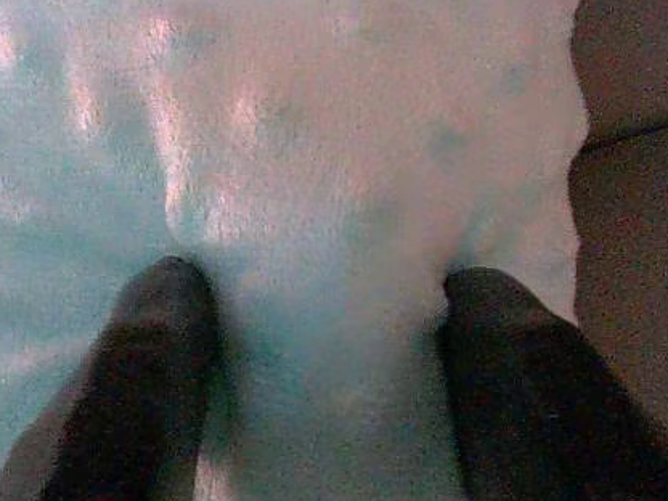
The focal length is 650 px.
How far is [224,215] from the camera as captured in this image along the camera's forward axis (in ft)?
0.287

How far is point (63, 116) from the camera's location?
96 millimetres

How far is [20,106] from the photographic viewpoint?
0.097 m

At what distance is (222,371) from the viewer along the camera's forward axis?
90 mm

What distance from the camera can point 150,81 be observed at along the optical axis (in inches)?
3.62

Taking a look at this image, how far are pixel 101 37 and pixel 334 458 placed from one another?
2.78 inches

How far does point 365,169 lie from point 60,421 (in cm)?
4.9

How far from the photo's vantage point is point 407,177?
0.091m

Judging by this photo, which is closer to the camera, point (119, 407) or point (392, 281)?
point (119, 407)

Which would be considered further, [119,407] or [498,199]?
[498,199]

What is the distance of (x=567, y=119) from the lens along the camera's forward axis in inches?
4.64

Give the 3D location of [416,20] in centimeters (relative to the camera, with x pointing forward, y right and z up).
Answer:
(9.9, 1.2, 3.5)

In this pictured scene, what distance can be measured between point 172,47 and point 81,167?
0.023 metres

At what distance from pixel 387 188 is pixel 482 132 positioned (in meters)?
0.022

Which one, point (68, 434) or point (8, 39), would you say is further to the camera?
point (8, 39)

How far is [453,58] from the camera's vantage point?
10.1cm

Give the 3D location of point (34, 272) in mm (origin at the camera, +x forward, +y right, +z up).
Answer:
(100, -48, -4)

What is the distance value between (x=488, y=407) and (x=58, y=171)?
7.1 centimetres

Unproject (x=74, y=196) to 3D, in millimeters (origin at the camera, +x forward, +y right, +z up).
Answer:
(97, -40, 8)

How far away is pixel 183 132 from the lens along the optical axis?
90 millimetres

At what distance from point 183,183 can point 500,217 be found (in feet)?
0.160
